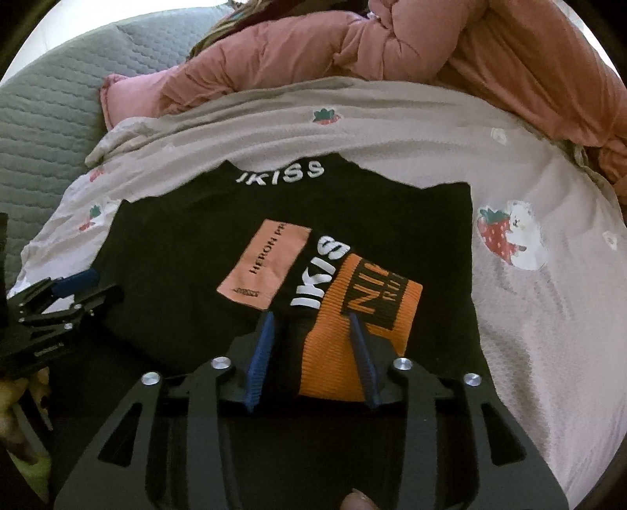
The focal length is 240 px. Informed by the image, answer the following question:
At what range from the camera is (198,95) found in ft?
1.279

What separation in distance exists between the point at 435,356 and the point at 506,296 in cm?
8.7

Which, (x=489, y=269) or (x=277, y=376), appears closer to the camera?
(x=277, y=376)

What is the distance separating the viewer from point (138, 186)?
304 mm

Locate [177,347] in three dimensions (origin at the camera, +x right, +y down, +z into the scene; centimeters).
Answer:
(-8.1, 5.4, 12.2)

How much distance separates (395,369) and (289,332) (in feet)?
0.208

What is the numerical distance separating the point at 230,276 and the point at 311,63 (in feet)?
1.442

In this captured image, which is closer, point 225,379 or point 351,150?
point 225,379

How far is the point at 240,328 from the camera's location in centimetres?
13.0

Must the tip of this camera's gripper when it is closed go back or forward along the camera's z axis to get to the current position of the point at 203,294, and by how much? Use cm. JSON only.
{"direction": "forward", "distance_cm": 2.0}

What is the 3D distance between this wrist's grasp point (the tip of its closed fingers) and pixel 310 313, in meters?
0.006

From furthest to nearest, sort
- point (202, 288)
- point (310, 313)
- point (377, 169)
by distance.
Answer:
1. point (377, 169)
2. point (202, 288)
3. point (310, 313)

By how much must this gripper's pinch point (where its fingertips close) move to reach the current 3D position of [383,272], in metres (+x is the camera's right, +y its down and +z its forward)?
(0.042, -0.028, 0.011)

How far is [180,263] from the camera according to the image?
175 millimetres

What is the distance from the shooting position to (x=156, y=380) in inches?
2.38

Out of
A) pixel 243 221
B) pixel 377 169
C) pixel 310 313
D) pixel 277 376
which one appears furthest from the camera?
pixel 377 169

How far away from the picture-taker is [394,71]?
0.315 metres

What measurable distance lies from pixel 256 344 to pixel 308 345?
3.2 centimetres

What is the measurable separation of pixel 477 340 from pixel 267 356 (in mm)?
121

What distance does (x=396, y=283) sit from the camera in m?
0.133

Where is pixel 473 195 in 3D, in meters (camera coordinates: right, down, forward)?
(0.168, -0.065, 0.201)

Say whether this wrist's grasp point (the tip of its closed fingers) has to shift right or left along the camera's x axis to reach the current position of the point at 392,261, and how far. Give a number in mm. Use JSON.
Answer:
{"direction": "right", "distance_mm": 53}

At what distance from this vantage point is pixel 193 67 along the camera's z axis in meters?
0.350

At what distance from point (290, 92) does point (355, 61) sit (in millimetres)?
140

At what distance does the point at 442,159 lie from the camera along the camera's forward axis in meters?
0.234

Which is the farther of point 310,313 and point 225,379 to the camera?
point 310,313

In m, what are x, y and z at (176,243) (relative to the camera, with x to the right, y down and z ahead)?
(-0.123, -0.014, 0.196)
